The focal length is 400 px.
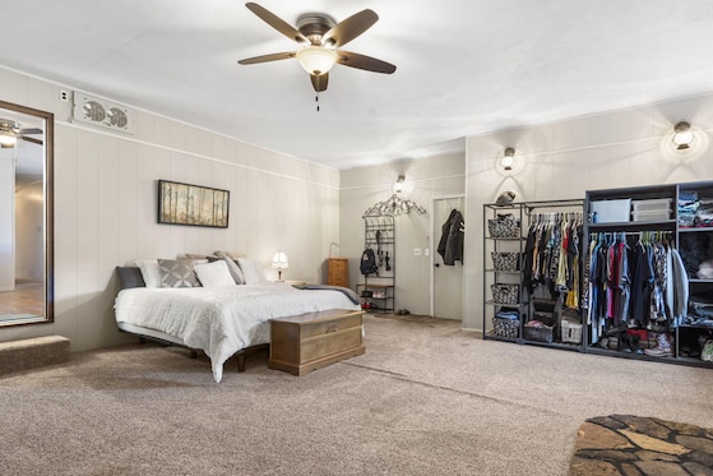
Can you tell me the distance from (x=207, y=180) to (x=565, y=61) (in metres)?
4.37

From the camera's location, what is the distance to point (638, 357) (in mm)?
3992

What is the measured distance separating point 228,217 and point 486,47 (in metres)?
3.98

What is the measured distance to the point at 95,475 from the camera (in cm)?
188

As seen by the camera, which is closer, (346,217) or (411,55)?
(411,55)

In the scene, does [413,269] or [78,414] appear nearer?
[78,414]

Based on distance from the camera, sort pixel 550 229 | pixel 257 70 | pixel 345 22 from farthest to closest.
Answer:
1. pixel 550 229
2. pixel 257 70
3. pixel 345 22

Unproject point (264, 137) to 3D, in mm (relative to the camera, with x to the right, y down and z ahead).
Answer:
(-1320, -1443, 5831)

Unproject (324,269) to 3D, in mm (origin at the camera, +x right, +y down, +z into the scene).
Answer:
(-595, 601, 7505)

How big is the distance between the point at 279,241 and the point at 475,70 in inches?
159

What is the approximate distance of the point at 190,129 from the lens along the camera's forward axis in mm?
5315

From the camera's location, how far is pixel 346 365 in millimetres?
3724

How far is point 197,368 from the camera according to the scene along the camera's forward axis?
3.62 m

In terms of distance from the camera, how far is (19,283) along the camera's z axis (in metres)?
8.91

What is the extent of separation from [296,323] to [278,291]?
2.80 feet

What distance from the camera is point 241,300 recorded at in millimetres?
3488

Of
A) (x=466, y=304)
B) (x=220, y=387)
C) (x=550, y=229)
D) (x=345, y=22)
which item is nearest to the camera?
(x=345, y=22)

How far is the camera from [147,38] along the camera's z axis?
3210 millimetres

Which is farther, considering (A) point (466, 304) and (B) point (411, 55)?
(A) point (466, 304)

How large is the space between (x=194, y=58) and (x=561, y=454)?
3918mm

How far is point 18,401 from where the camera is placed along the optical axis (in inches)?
110

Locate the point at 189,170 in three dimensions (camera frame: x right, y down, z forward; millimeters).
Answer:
(-2180, -877, 5285)

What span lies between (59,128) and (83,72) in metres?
0.70
